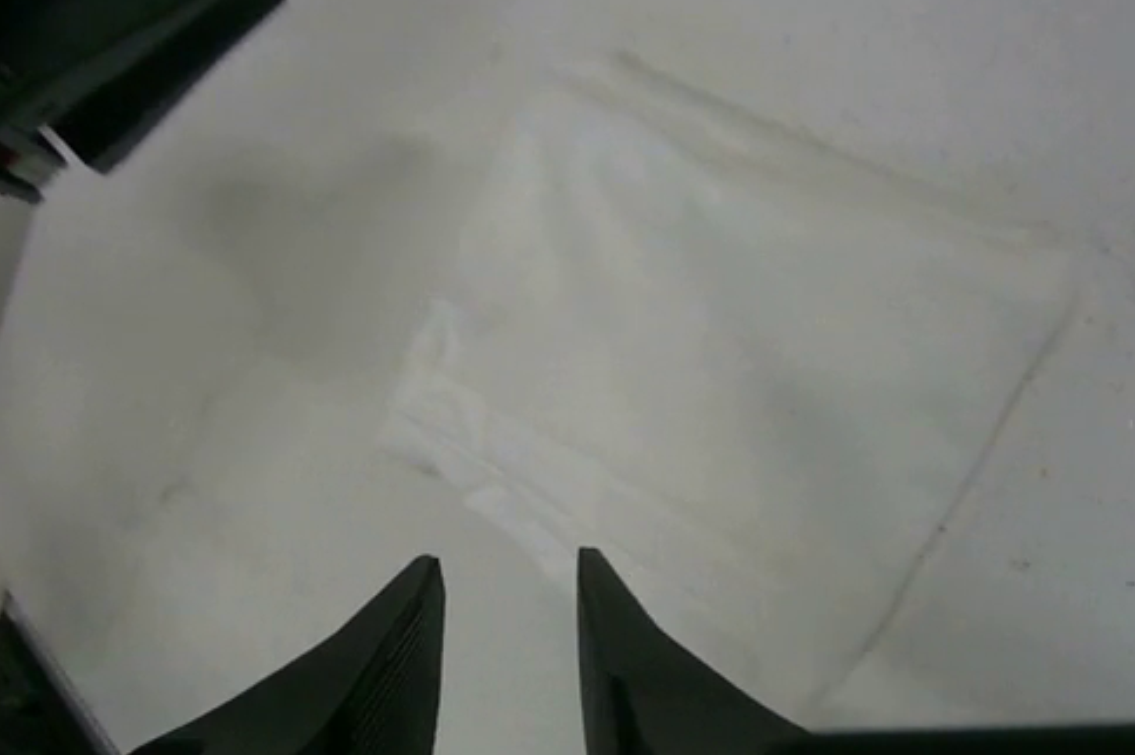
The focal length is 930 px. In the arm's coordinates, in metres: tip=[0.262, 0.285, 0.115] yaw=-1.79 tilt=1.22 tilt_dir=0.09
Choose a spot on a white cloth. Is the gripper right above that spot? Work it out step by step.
White cloth: pixel (718, 352)
Where the gripper would land: (787, 604)
Offset right in the picture: about -0.013 m
Offset up in the picture: about 0.068 m
Picture right, in the arm's axes = (cos(yaw), sin(yaw)) = (cos(-1.79), sin(-1.79)) = (-0.217, -0.976)
Picture up, in the arm's axes = (-sin(yaw), cos(yaw)) = (0.976, -0.217)
Move = offset right * picture right + offset up * picture up = -0.013 * (-0.217, -0.976) + 0.068 * (0.976, -0.217) = (0.069, -0.002) m
Target = tip + move = (0.262, 0.285) + (0.069, -0.002) = (0.331, 0.283) m
Distance to move = sqrt(0.069^2 + (-0.002)^2) = 0.069 m
Lined up (within 0.02 m)? 0.069 >= 0.02, so no
